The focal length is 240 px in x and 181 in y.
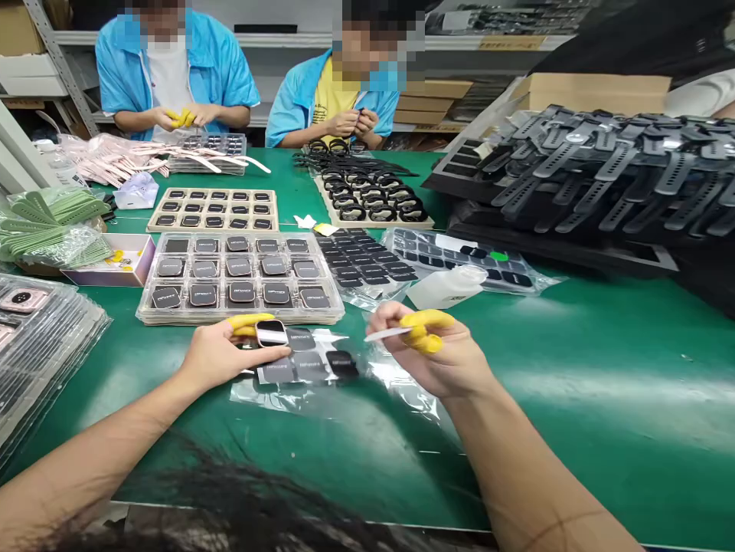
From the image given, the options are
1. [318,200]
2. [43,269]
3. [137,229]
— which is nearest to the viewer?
[43,269]

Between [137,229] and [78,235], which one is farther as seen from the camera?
[137,229]

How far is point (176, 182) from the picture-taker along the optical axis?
570 mm

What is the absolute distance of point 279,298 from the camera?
14.17 inches

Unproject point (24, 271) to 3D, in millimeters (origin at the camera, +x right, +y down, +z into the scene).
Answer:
(-573, -16, 213)

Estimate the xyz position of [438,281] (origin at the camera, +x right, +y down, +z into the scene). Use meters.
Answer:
(0.095, 0.011, 0.486)

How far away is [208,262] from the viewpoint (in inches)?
13.64

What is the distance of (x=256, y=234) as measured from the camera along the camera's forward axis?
43.8cm

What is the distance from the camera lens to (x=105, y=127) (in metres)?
1.114

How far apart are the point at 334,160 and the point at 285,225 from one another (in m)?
0.451

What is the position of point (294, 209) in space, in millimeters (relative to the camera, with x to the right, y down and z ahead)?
(-163, -222, 622)

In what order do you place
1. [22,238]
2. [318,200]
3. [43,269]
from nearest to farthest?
[22,238] < [43,269] < [318,200]

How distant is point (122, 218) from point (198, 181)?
0.303 m

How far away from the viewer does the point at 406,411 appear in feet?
1.236

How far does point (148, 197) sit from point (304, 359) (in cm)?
59.9

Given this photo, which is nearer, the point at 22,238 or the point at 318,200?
the point at 22,238

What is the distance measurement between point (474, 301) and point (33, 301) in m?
0.692

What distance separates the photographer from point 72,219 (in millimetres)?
245

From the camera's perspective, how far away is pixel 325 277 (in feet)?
1.380

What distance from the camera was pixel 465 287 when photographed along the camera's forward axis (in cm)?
47.9

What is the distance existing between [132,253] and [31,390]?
0.329m

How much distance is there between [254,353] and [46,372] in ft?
0.805

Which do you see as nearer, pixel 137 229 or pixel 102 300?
pixel 102 300
